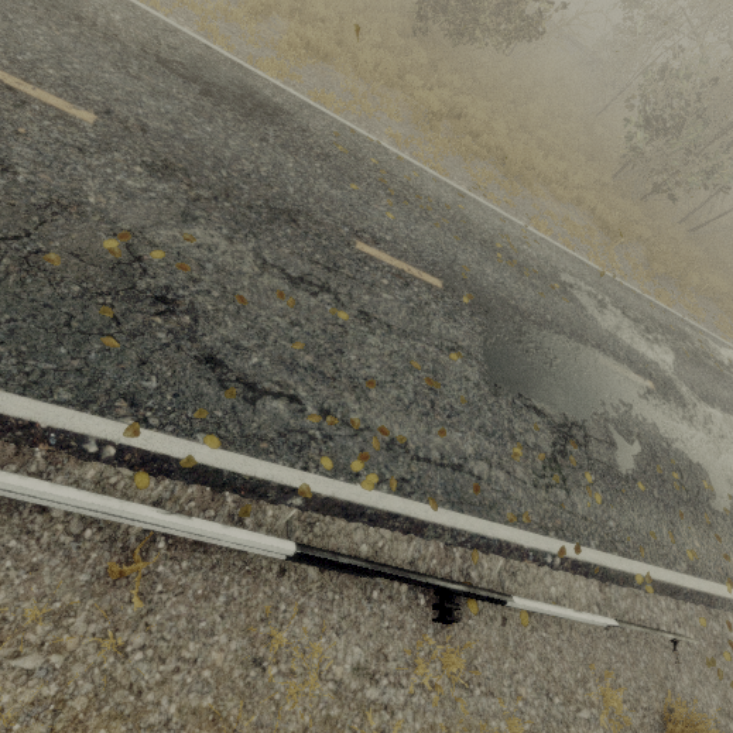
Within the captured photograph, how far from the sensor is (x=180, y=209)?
5.45 m

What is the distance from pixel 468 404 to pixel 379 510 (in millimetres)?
2014

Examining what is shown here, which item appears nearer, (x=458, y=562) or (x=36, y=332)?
(x=36, y=332)

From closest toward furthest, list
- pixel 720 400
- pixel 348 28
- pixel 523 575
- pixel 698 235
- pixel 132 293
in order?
pixel 132 293 → pixel 523 575 → pixel 720 400 → pixel 348 28 → pixel 698 235

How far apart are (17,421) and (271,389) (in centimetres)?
204

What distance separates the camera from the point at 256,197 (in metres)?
6.17

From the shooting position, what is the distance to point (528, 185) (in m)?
11.8

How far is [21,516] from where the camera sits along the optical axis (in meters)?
3.54

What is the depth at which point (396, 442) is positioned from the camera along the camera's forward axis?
5.15m

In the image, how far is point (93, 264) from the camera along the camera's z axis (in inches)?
182

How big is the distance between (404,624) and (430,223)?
6.22 metres

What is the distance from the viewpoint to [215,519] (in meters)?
4.08

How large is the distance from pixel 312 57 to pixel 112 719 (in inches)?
452

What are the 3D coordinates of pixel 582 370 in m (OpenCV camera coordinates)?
(3.79, 0.07, 7.65)

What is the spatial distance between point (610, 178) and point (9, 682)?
18.3m

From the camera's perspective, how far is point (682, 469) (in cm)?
749

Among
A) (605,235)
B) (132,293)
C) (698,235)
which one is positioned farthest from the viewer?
(698,235)

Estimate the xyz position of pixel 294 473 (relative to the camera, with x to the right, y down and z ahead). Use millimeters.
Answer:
(-681, 1035, 4468)

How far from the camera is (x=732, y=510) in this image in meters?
7.55

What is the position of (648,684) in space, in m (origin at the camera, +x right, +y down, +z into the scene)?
(3.33, 3.73, 5.19)

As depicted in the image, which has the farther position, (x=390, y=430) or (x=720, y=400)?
(x=720, y=400)

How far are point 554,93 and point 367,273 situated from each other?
1766 centimetres

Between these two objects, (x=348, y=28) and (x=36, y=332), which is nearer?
(x=36, y=332)
